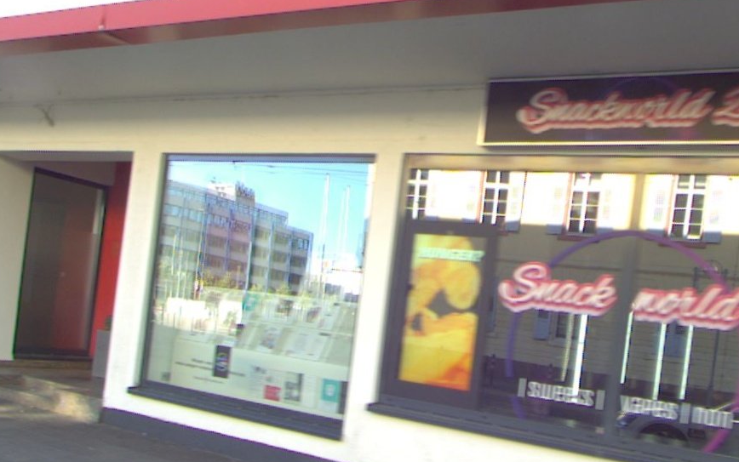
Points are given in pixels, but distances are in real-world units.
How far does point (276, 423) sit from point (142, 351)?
6.53 ft

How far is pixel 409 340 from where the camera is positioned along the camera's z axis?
23.0 ft

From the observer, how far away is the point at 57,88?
919 cm

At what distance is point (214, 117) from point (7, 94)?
292cm

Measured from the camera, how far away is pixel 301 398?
313 inches

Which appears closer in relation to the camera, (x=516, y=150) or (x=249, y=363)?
(x=516, y=150)

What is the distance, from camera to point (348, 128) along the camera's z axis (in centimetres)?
757

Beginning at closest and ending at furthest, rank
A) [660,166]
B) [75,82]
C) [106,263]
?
[660,166], [75,82], [106,263]

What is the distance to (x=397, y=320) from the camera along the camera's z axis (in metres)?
7.02

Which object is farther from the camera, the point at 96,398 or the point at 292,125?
the point at 96,398

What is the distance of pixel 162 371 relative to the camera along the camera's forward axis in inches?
349

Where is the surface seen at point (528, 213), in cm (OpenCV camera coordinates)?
(589, -62, 3139)

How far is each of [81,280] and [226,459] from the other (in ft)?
18.0

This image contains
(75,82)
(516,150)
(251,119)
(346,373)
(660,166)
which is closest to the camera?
(660,166)

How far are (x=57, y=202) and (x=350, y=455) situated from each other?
9759 millimetres

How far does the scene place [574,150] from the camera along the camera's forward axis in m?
6.40

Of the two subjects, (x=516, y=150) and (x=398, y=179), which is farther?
(x=398, y=179)

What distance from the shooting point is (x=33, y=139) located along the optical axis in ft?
32.7

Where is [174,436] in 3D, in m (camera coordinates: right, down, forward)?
(-1.91, 1.94, 8.12)

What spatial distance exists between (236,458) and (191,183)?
2.99 metres

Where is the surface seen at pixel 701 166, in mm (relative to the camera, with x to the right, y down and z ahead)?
(2325, -433, 5919)

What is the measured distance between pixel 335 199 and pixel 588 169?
32.1 ft

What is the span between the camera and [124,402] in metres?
8.60
